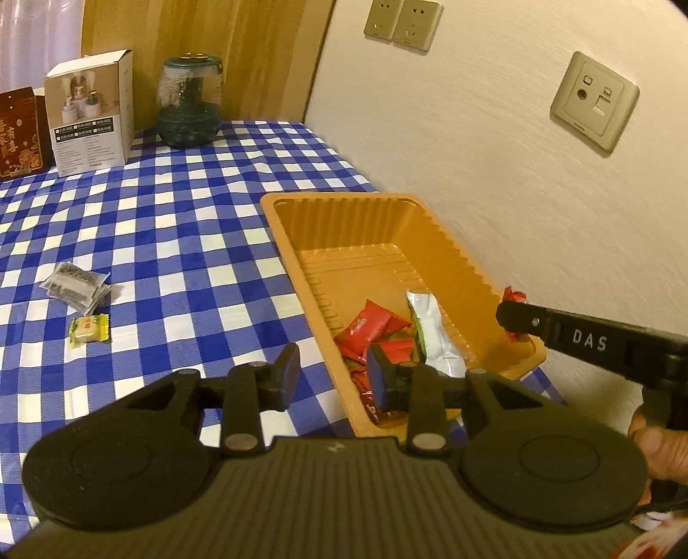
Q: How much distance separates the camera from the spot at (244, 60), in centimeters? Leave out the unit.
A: 54.6
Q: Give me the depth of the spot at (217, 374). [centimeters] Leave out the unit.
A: 25.0
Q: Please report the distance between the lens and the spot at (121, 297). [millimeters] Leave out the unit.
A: 275
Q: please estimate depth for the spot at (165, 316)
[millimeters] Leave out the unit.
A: 276
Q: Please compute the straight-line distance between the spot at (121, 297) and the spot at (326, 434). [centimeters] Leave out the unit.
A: 23.8
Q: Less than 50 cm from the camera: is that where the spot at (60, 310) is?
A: yes
